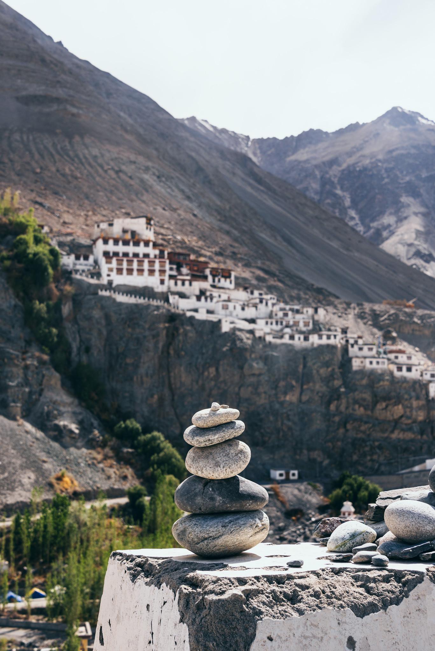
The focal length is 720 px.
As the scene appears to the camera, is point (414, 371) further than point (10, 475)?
Yes

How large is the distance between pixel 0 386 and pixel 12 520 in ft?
44.3

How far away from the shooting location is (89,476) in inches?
2004

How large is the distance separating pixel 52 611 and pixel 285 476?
26.3 m

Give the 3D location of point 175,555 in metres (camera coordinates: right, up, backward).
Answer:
(-0.58, -3.15, -9.85)

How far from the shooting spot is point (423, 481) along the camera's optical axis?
56.1m

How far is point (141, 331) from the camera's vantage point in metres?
63.5

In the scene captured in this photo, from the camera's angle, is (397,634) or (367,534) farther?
(367,534)

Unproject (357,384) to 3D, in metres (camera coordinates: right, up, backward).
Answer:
(12.52, -5.29, -64.50)

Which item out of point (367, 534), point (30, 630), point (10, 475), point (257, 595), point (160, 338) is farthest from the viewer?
point (160, 338)

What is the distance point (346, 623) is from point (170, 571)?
2.15 metres

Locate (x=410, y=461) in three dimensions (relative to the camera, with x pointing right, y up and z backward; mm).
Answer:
(16481, -11626, -61500)

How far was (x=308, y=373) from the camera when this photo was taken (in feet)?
213

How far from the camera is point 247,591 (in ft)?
24.7

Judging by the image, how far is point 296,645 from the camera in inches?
291

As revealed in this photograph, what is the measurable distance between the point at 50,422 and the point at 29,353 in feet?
21.5

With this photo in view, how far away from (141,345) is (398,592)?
184 feet

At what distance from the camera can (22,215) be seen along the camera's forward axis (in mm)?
67625

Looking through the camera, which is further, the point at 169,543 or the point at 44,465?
the point at 44,465

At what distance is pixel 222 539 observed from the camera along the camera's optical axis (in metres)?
9.45

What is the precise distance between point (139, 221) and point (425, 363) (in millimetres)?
33769

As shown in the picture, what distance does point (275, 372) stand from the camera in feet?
210

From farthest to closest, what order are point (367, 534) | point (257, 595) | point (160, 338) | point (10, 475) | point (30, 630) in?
point (160, 338) > point (10, 475) > point (30, 630) > point (367, 534) > point (257, 595)
